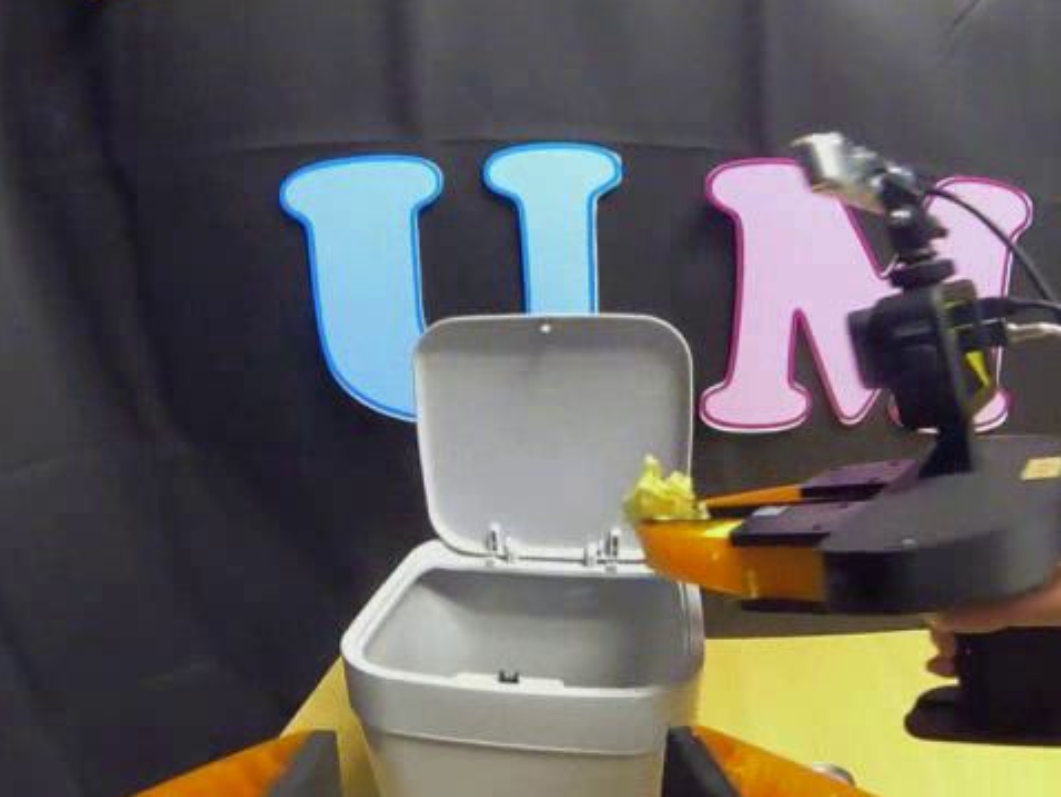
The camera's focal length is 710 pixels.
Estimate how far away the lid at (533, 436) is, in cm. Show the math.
Actual span ≈ 19.7 cm
Edge pixels: (418, 436), (691, 436)
Apparent span = 691 − 418 = 273 px
Depth = focal length × actual span / apparent span = 710 × 19.7 / 273 = 51.2 cm
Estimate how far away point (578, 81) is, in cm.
60.0
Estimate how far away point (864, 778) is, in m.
0.577
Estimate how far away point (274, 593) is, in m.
0.863
